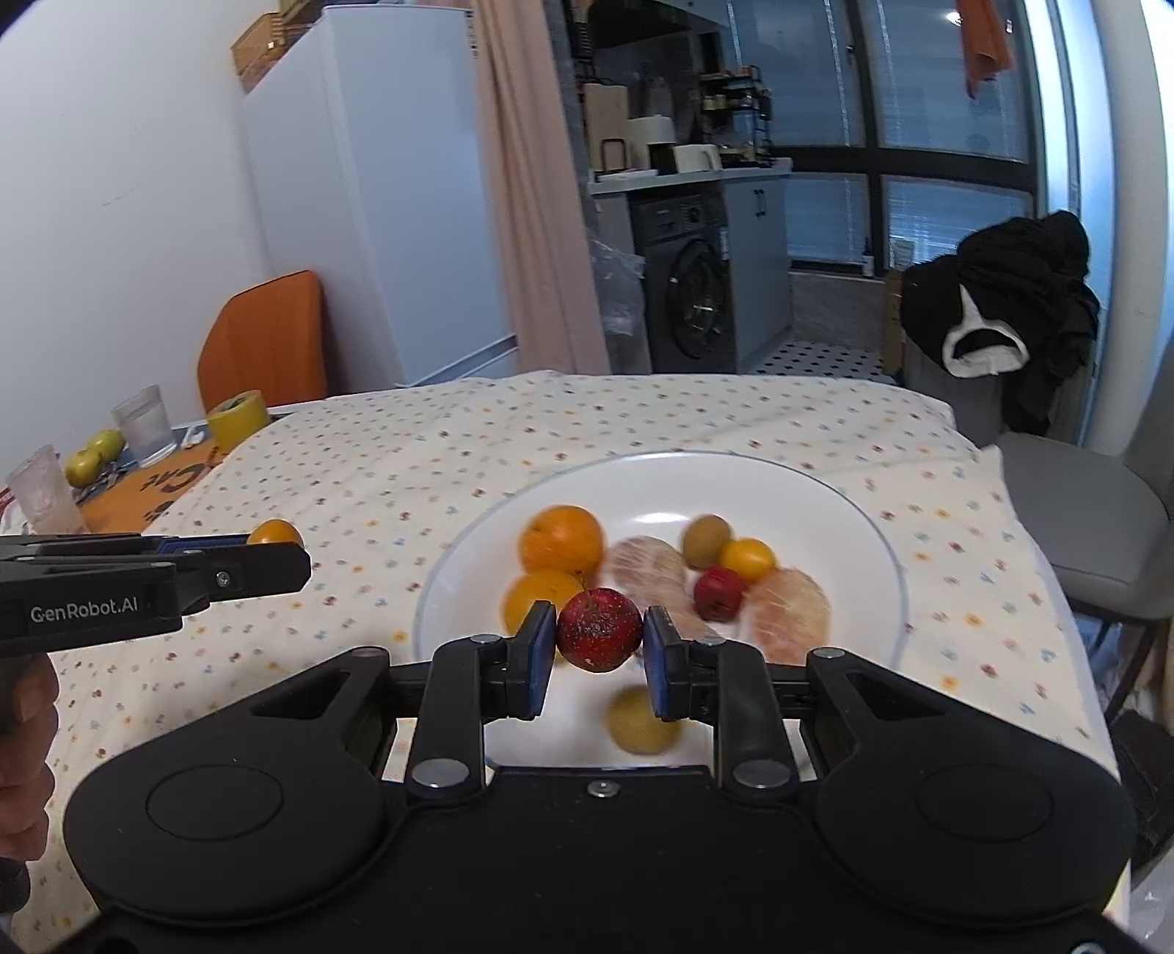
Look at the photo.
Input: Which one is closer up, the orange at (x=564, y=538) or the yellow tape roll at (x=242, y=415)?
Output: orange
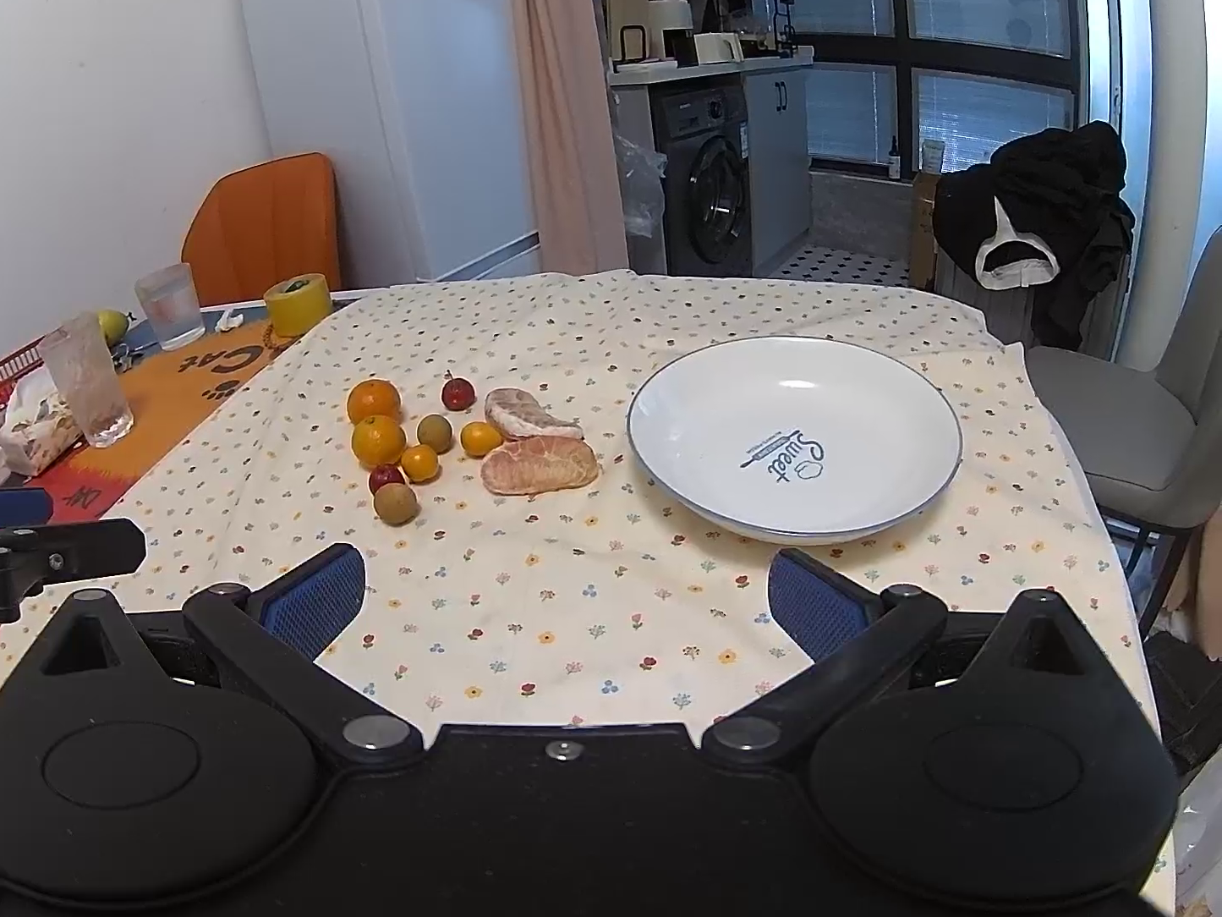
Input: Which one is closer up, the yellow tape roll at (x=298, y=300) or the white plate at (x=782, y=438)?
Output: white plate
